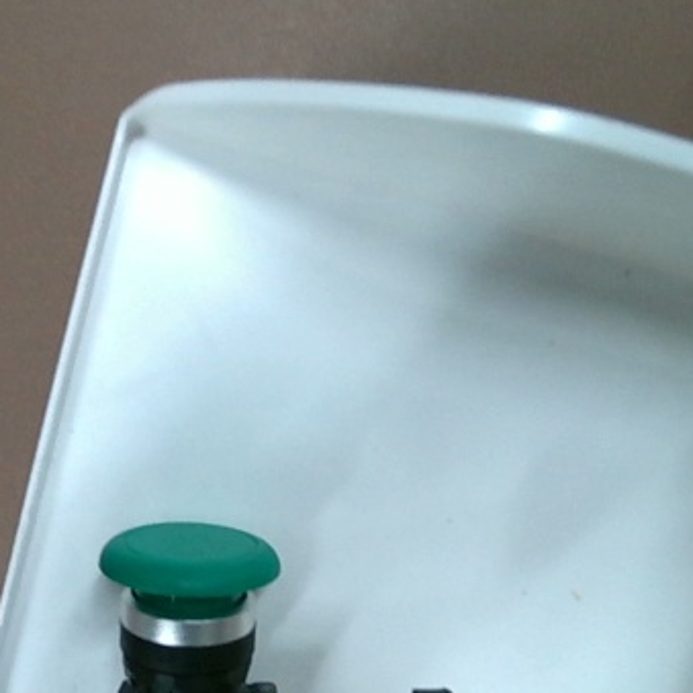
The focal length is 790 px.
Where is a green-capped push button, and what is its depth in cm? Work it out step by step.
Position in the image: (187, 569)
Endpoints: (103, 570), (279, 570)
Span in pixels = 279 - 103 = 176 px
Real span ≈ 3.6 cm
Depth = focal length · real span / span in pixels = 790 · 3.6 / 176 = 16.2 cm
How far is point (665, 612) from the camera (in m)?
0.197
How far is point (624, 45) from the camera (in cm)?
26.3
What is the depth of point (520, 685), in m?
0.205
